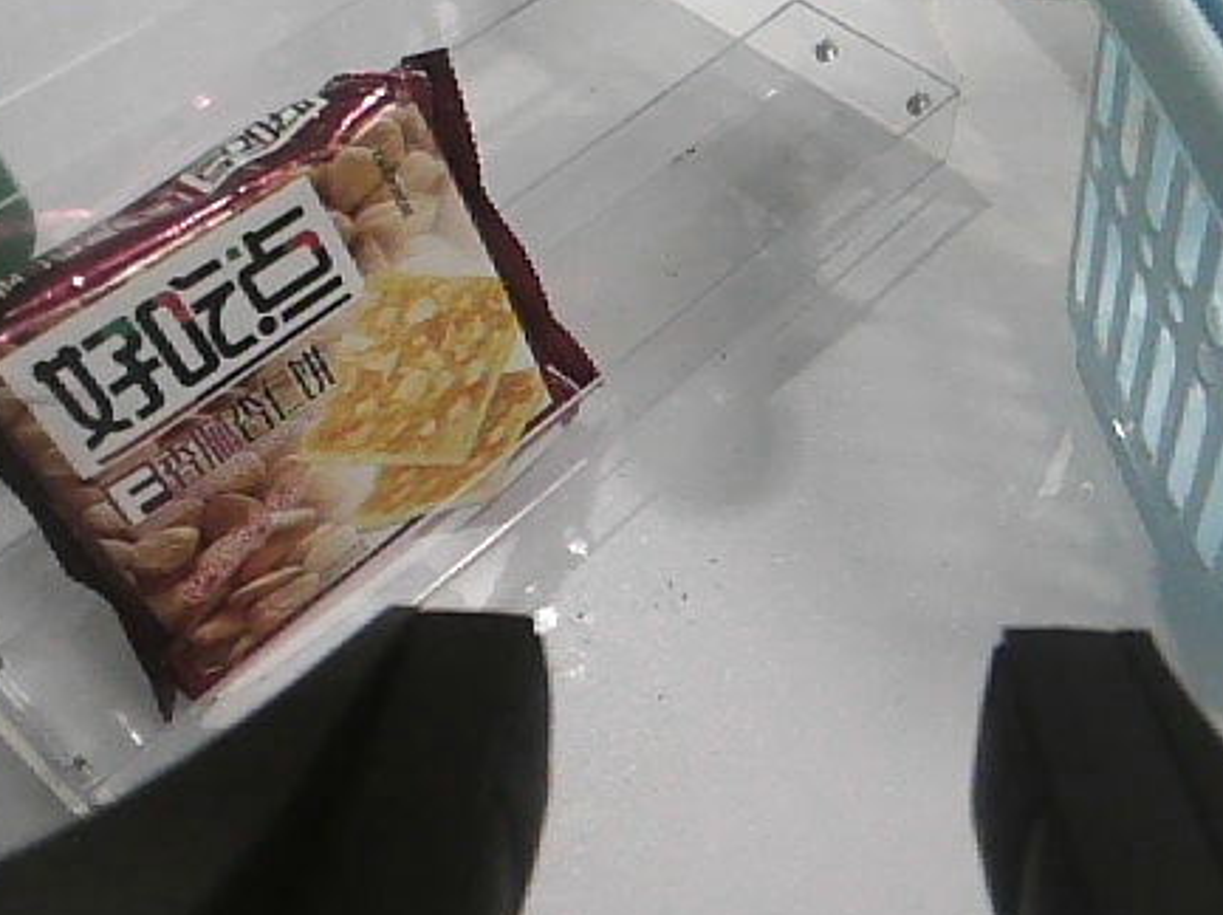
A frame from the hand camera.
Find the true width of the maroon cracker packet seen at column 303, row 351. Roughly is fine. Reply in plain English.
About 14 cm, judging by the image.
